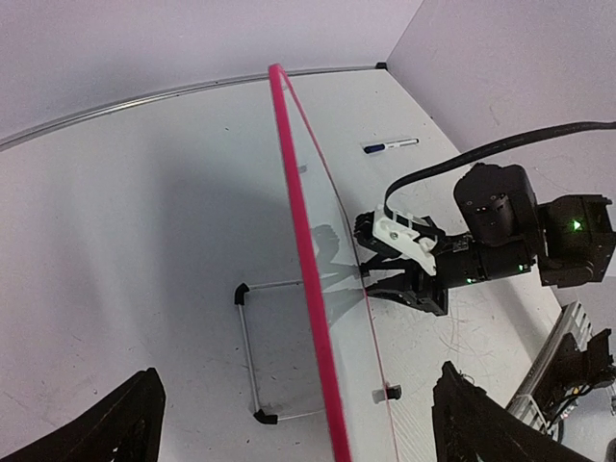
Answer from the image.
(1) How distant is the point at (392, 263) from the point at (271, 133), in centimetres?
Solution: Roughly 27.4 cm.
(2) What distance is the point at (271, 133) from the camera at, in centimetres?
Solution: 50.4 cm from the camera.
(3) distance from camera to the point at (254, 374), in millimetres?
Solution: The point at (254, 374) sits about 327 mm away.
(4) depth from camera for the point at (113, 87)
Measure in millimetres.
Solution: Roughly 435 mm.
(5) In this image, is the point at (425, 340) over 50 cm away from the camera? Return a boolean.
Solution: False
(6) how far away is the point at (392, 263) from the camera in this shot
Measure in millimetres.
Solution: Around 387 mm.
